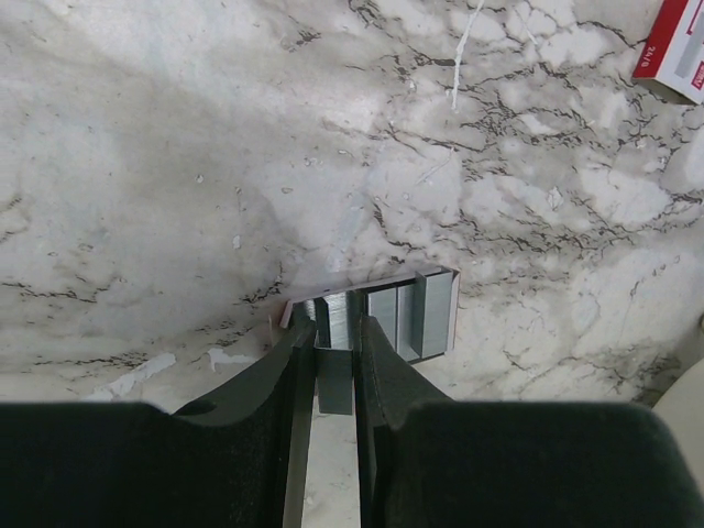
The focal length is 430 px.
How far into the scene is the stapler at (x=408, y=314), counting from the camera? Roughly is fine. Use a full sentence.
The camera sees the stapler at (x=408, y=314) at a depth of 17cm.
How far into the scene is pixel (x=320, y=217), counting from the camera? Roughly is fine. Use a full sentence.
The camera sees pixel (x=320, y=217) at a depth of 15cm.
How far into the scene is pixel (x=476, y=58), counting from the camera? Roughly is fine. Use a full sentence.
The camera sees pixel (x=476, y=58) at a depth of 15cm.
How far into the scene is pixel (x=407, y=278), counting from the camera? Roughly is fine. Use a full sentence.
The camera sees pixel (x=407, y=278) at a depth of 17cm.
How far into the scene is pixel (x=516, y=18), counting from the camera? Roughly is fine. Use a full sentence.
The camera sees pixel (x=516, y=18) at a depth of 16cm.
How far into the scene is pixel (x=435, y=131), counting from the camera? Roughly is fine. Use a full sentence.
The camera sees pixel (x=435, y=131) at a depth of 16cm.
Next, the distance between pixel (x=516, y=18) and the stapler at (x=408, y=314). Roughly is fine. Use a full sentence.
From pixel (x=516, y=18) to the stapler at (x=408, y=314) it is 12cm.
How far back from the lens is pixel (x=651, y=24)? Roughly is fine. Use a full sentence.
Pixel (x=651, y=24) lies at roughly 18cm from the camera.
